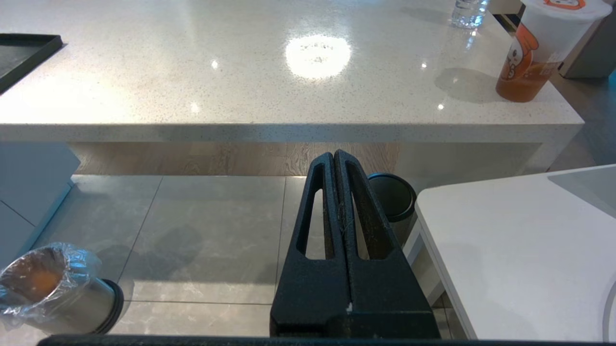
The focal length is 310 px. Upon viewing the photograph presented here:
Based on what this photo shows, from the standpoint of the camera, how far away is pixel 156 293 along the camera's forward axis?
1.127m

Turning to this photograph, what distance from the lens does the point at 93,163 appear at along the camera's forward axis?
61.16 inches

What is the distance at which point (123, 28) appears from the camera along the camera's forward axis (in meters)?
0.680

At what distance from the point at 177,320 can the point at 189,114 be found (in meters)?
0.882

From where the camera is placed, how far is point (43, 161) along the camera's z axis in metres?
1.226

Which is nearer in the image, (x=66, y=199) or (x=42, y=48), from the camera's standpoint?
(x=42, y=48)

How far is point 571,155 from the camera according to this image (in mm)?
1601

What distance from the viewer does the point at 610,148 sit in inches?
64.18

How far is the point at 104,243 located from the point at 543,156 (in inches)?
58.15

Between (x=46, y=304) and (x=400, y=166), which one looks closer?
(x=46, y=304)

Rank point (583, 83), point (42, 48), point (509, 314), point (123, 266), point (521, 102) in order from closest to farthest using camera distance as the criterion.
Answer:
point (509, 314), point (521, 102), point (42, 48), point (123, 266), point (583, 83)

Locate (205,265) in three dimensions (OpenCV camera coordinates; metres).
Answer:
(-0.403, 0.342, 1.196)

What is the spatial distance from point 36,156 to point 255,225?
900 mm

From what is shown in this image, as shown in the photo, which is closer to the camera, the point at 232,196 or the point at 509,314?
the point at 509,314

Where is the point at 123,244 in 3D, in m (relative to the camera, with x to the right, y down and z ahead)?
(-0.760, 0.276, 1.253)

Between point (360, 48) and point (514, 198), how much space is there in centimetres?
38.4

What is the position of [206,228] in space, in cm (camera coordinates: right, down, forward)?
(-43.4, 21.7, 130.0)

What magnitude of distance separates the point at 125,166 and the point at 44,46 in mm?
1049

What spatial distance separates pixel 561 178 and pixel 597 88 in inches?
86.45

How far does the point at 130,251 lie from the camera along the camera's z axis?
1234 mm

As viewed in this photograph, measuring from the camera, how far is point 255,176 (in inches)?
58.54

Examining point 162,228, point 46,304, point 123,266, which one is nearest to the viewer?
point 46,304

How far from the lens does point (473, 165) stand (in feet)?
2.298
